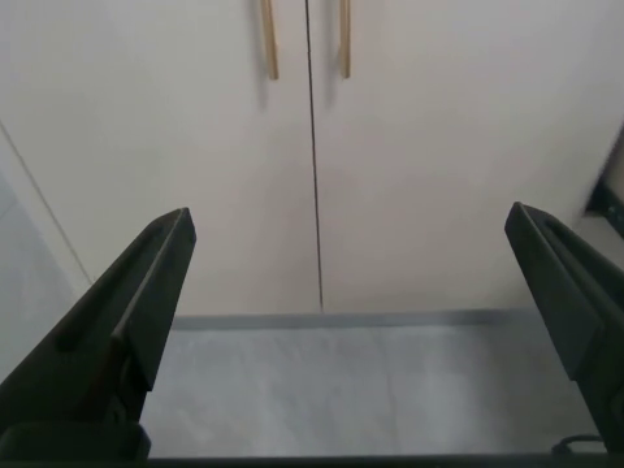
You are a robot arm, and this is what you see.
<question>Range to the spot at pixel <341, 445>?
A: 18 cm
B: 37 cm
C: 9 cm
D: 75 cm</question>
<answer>D</answer>
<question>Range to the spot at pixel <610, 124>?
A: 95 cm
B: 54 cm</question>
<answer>B</answer>
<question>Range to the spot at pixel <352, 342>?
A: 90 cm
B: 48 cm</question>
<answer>A</answer>
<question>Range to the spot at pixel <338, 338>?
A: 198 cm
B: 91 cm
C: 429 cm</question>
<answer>B</answer>
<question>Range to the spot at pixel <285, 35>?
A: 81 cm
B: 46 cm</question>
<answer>B</answer>
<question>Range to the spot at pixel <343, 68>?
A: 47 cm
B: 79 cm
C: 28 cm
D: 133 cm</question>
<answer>A</answer>
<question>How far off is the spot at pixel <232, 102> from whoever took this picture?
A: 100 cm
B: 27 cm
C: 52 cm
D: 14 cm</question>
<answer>C</answer>
